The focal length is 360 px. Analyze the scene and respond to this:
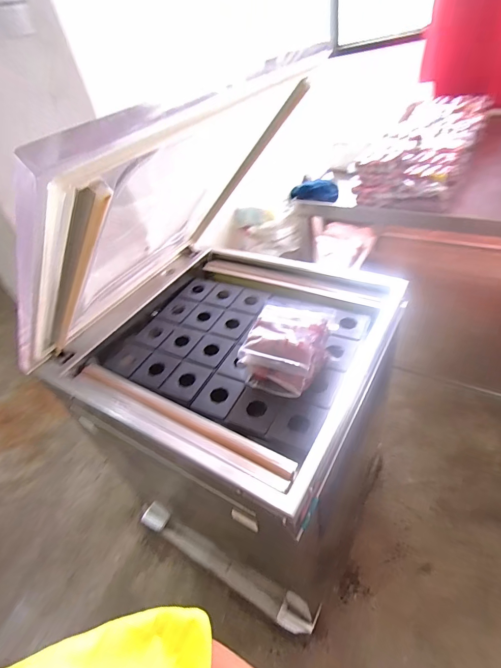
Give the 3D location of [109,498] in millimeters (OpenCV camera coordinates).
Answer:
(-534, 621, 1346)

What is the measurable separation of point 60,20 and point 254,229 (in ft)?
3.41

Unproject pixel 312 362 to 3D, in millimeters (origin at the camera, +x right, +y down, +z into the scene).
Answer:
(109, 50, 625)

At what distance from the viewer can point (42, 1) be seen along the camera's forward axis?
2.243 ft

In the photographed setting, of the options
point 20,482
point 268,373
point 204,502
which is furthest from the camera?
point 20,482

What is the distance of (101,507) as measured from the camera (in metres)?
1.34

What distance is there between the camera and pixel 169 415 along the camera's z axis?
692 millimetres

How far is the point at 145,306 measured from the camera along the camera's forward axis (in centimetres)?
89.4

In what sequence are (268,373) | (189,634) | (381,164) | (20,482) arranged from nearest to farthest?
1. (189,634)
2. (268,373)
3. (381,164)
4. (20,482)

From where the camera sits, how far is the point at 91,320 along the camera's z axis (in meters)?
0.79

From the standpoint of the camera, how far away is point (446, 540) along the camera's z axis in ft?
3.71

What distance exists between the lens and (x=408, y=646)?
38.00 inches

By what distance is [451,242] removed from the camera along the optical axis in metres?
2.36

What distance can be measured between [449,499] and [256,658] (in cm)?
77.7

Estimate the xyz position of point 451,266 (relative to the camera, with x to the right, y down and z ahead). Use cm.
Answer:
(136.5, -46.0, 241.4)

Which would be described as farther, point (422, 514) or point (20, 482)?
point (20, 482)

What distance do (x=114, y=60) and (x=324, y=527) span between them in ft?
4.72

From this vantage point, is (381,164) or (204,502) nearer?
(381,164)

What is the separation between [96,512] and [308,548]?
785 millimetres

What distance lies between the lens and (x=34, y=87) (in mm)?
727

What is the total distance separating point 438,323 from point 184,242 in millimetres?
2064

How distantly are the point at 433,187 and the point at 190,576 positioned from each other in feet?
4.51

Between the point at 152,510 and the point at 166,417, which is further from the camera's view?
the point at 152,510
